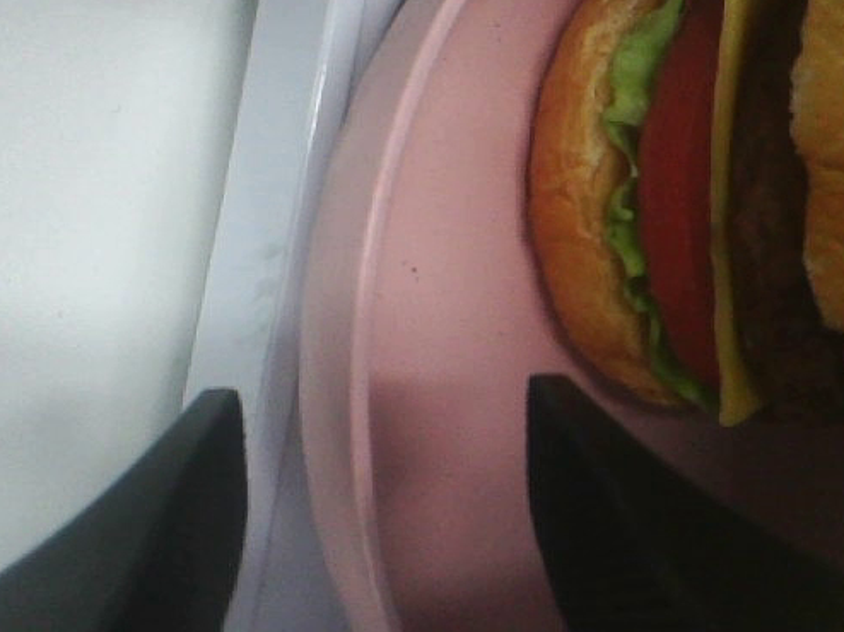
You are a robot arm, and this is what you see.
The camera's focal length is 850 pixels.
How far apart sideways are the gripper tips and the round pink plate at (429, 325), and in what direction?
right by 0.7 centimeters
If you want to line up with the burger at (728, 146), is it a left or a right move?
right
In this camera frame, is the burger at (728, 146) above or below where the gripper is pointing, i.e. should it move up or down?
up
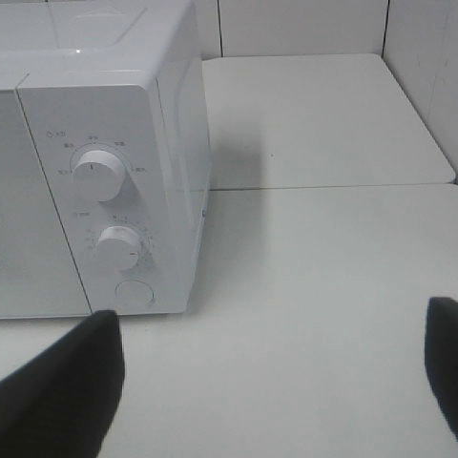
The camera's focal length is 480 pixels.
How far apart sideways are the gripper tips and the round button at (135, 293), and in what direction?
left by 12.4 centimeters
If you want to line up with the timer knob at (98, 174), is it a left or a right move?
left
